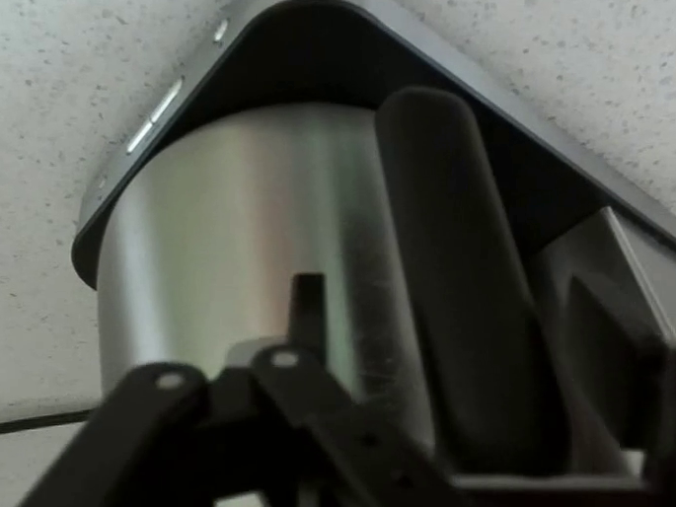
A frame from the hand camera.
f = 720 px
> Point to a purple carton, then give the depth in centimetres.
I don't see the purple carton anywhere in the frame.
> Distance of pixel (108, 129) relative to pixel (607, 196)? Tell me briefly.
Measured in 3D, the distance from pixel (607, 196) to pixel (108, 129) is 20.9 centimetres.
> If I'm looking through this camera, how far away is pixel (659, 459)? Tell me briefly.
Pixel (659, 459) sits 10.6 centimetres from the camera.
